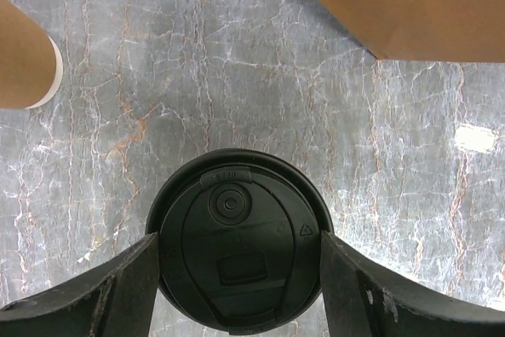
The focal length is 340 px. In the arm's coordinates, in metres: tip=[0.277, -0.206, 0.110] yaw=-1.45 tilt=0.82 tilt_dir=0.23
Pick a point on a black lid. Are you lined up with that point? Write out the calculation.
Black lid: at (238, 217)
Going straight down, the gripper lands at: (240, 241)
Gap right in the image ≈ 0.000 m
Gap up in the image ≈ 0.011 m
Image right, in the arm's axes = (cos(yaw), sin(yaw)) = (cos(-1.45), sin(-1.45)) = (0.121, -0.993)
Image up, in the arm's axes = (-sin(yaw), cos(yaw)) = (0.993, 0.121)
Move = gap right * image right + gap up * image up = 0.000 * (0.121, -0.993) + 0.011 * (0.993, 0.121) = (0.011, 0.001) m
Goal = tip + move = (0.277, -0.206) + (0.011, 0.001) = (0.288, -0.205) m
Length of the move = sqrt(0.011^2 + 0.001^2) = 0.011 m
Lined up (within 0.02 m)? 0.011 < 0.02, so yes
